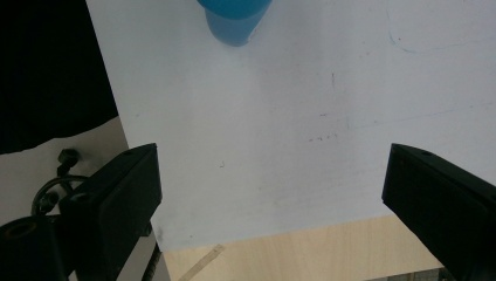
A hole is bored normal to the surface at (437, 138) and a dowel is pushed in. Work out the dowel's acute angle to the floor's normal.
Around 0°.
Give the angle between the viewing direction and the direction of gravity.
Around 16°.
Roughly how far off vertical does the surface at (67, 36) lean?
Around 68°.
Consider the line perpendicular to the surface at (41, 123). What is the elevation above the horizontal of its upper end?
Around 39°.
